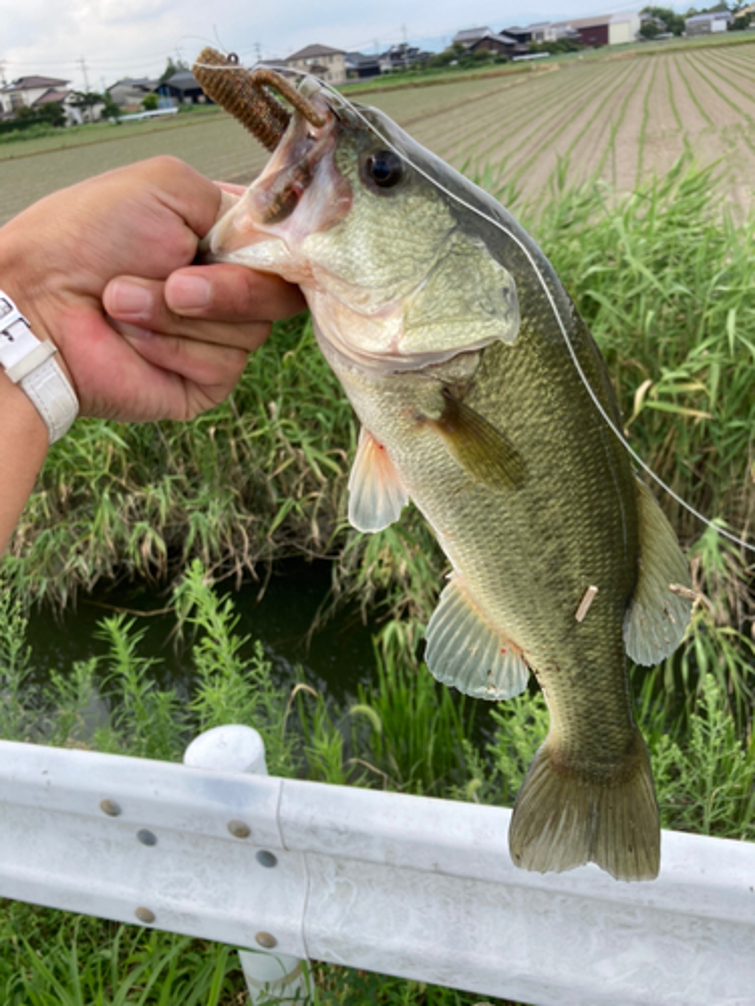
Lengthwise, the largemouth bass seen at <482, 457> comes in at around 31.0 cm.
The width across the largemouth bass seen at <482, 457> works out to 10.4 cm.
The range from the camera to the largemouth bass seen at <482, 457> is 39.6 cm.
